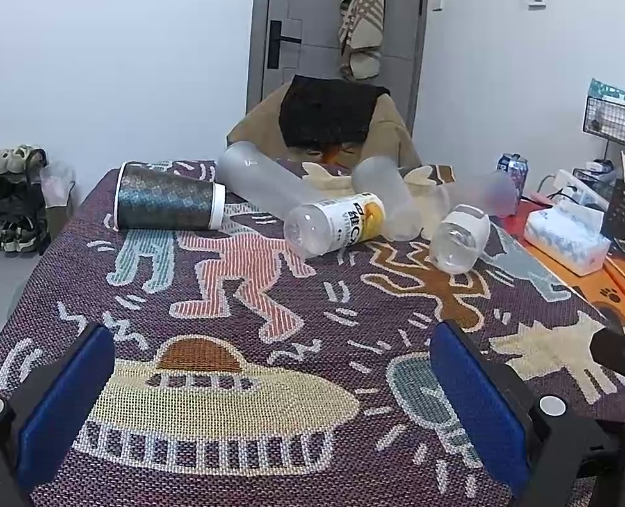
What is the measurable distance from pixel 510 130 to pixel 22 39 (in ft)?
7.261

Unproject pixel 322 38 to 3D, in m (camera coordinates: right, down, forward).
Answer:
(0.068, -1.028, 1.690)

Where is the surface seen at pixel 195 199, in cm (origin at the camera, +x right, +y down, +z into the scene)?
(-14.4, -6.6, 46.8)

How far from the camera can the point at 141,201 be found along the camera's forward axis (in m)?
0.438

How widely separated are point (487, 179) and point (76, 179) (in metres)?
1.868

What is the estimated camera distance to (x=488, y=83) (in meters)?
1.376

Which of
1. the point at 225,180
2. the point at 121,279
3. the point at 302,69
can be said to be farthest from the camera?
the point at 302,69

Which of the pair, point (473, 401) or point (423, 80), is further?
point (423, 80)

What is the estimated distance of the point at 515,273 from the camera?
0.496 meters

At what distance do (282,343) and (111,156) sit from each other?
1773 mm

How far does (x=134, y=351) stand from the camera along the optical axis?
0.296 metres

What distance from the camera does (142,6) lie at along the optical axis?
55.66 inches

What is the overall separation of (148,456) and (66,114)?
189.9cm

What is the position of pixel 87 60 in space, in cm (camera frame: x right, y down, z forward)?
(-104.3, -89.5, 146.1)

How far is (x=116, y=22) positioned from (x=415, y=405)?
1895mm

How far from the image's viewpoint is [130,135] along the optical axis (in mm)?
1698

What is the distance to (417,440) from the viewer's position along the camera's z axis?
0.848 feet

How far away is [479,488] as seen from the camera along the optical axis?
0.219m

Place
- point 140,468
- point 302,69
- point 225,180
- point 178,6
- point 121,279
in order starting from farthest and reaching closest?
1. point 302,69
2. point 178,6
3. point 225,180
4. point 121,279
5. point 140,468

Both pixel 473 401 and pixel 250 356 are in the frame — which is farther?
pixel 250 356

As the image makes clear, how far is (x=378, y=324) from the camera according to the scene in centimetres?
37.8

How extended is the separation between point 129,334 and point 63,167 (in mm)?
1807

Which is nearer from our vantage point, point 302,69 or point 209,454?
point 209,454
